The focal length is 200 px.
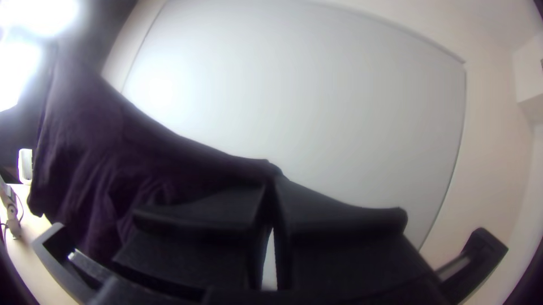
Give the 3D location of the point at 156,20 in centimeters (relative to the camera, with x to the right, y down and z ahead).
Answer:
(-79.5, -75.8, 100.9)

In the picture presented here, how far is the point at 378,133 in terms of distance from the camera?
63.6cm

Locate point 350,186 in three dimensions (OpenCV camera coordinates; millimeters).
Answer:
(281, 203, 638)

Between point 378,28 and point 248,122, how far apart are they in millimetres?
696

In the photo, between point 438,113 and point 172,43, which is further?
point 172,43

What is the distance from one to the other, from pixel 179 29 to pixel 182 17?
0.292 ft

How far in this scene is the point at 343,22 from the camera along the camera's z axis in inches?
27.92

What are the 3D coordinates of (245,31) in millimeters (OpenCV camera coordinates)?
(-124, -454, 810)

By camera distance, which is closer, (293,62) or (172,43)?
(293,62)

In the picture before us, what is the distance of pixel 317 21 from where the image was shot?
0.736m

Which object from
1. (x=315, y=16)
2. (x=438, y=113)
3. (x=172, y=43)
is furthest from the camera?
(x=172, y=43)

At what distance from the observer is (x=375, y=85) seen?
0.656m

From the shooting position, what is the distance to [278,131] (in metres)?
0.717

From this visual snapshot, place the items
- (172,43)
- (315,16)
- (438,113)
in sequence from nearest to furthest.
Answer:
(438,113) < (315,16) < (172,43)

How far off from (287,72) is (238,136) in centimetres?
31.5

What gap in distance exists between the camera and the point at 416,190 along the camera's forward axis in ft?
1.879

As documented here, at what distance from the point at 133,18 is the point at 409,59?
6.311 ft

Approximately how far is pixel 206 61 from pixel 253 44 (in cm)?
24.1

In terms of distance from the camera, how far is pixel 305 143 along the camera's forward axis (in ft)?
2.272

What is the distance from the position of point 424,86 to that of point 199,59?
1.024 metres

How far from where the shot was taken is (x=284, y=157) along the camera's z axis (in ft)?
2.293

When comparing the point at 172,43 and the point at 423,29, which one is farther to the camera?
the point at 172,43

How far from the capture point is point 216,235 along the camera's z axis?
0.119ft
